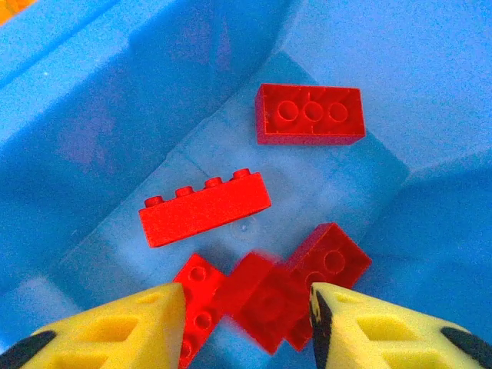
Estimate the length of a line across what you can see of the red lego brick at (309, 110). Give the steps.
Actual size ≈ 3.4 cm
Opposite edges: (309, 144), (310, 86)
Apparent size = √((310 - 309)² + (144 - 86)²) = 58 px
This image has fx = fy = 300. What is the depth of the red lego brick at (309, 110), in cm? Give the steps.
Distance from the camera = focal length · actual size / apparent size = 300 · 3.4 / 58 = 17.6 cm
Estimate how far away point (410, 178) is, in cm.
20.3
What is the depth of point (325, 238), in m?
0.170
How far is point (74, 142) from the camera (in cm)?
9.1
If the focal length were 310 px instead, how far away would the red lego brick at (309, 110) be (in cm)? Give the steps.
Distance from the camera = focal length · actual size / apparent size = 310 · 3.4 / 58 = 18.2 cm
